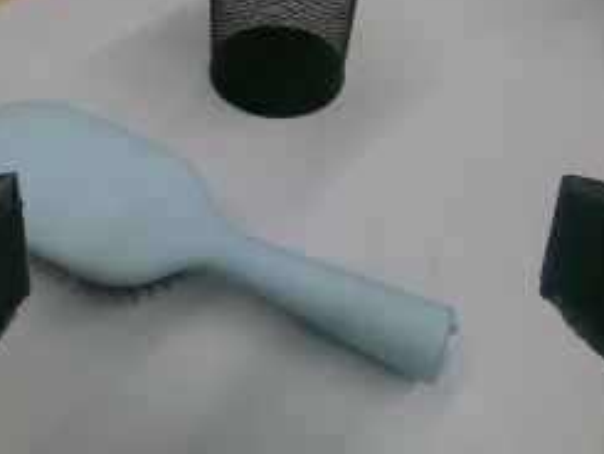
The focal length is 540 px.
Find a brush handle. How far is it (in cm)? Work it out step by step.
Location: (398, 324)
Endpoints: (215, 255), (450, 350)
Apparent size = sqrt((450 - 215)^2 + (350 - 255)^2) = 253 px
Actual size ≈ 9.7 cm
Distance from the camera = focal length * actual size / apparent size = 540 * 9.7 / 253 = 20.7 cm
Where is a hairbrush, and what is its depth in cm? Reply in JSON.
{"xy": [126, 225], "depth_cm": 21.5}
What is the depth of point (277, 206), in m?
0.27
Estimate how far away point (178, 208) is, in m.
0.23
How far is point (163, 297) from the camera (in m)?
0.24
